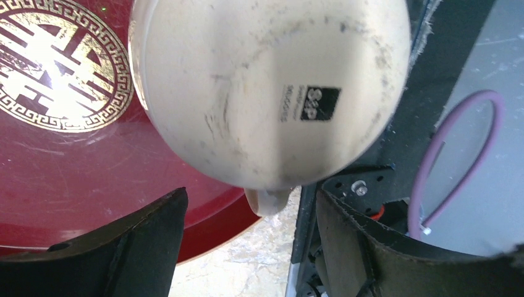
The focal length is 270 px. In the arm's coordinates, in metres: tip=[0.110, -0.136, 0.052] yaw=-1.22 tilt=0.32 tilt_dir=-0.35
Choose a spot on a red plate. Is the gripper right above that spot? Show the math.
Red plate: pixel (89, 164)
Going straight down, the gripper lands at: (240, 150)
Offset right in the image ≈ -0.094 m
Offset up in the image ≈ 0.003 m
Image right, in the arm's axes = (cos(yaw), sin(yaw)) = (cos(-1.22), sin(-1.22)) = (0.344, -0.939)
Image up, in the arm's axes = (-sin(yaw), cos(yaw)) = (0.939, 0.344)
Move = offset right × image right + offset up × image up = -0.094 × (0.344, -0.939) + 0.003 × (0.939, 0.344) = (-0.030, 0.089) m
Target = tip + move = (0.110, -0.136) + (-0.030, 0.089) = (0.080, -0.047) m
Length of the move = √((-0.030)² + 0.089²) = 0.094 m
Lined up (within 0.02 m)? 0.094 ≥ 0.02, so no
